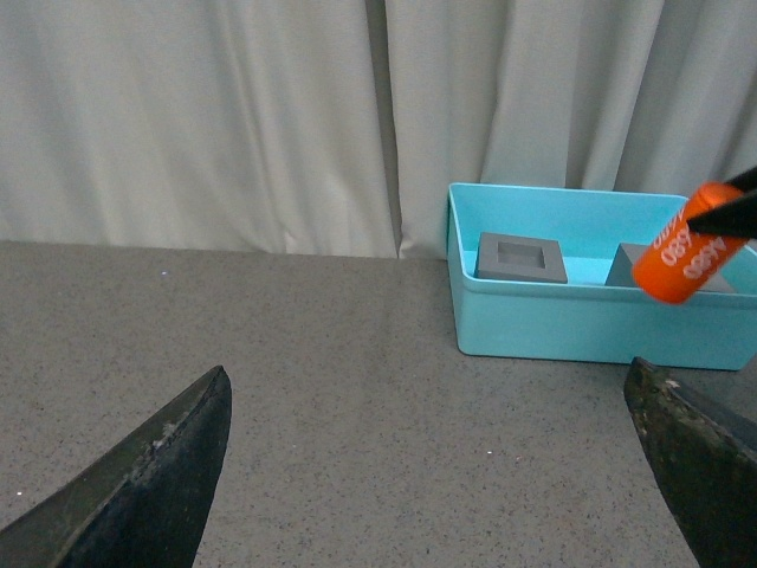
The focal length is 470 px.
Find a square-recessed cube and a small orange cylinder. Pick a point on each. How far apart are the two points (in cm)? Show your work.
Square-recessed cube: pixel (509, 257), depth ≈ 53.8 cm
Small orange cylinder: pixel (681, 257), depth ≈ 33.8 cm
Offset in the image plane ≈ 7.1 cm
Depth offset = 53.8 − 33.8 = 20.0 cm
Total distance = √(offset in the image plane² + depth offset²) = √(7.1² + 20.0²) = 21.2 cm
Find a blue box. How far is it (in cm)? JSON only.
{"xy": [580, 320], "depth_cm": 46.2}
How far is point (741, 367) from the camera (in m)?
0.487
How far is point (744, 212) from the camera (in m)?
0.300
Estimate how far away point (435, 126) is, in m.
0.561
